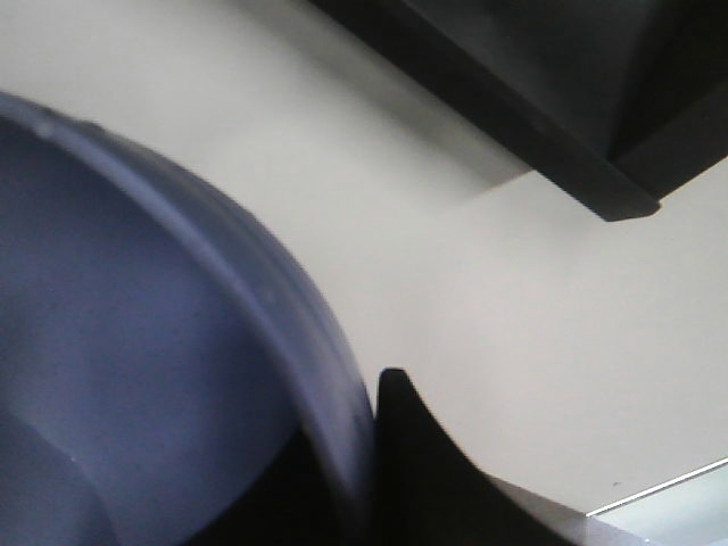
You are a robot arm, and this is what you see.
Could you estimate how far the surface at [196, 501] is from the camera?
15.4 cm.
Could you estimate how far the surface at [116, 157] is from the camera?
10.2 cm.
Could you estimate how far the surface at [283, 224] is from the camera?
36.3 cm.
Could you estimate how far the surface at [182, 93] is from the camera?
30.1 cm.
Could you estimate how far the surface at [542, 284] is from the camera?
40.5 cm.
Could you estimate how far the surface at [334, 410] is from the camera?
9.4 cm.
